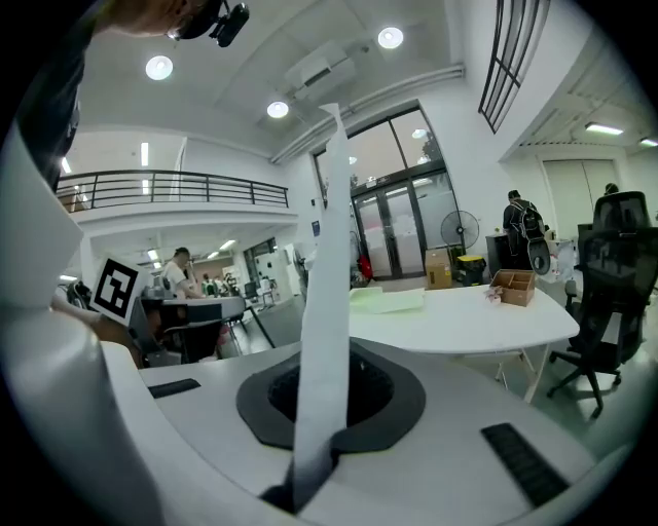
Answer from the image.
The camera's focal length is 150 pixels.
Of the point at (x=192, y=269) and the point at (x=312, y=159), nearest the camera position is the point at (x=192, y=269).
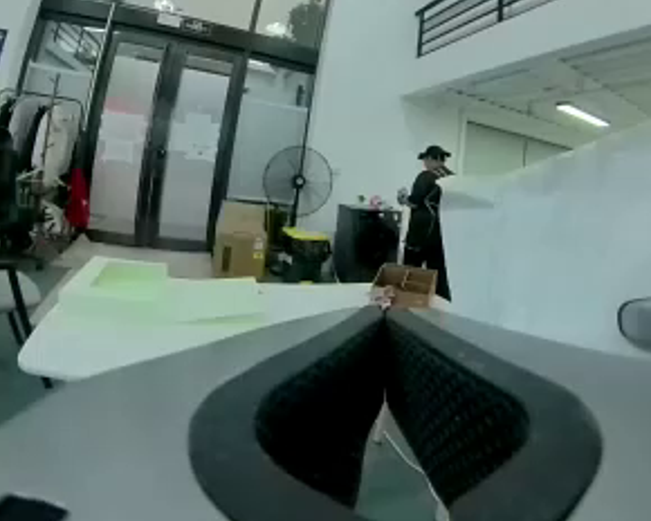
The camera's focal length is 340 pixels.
Of the point at (x=533, y=68) and the point at (x=189, y=232), nearest the camera position is the point at (x=533, y=68).
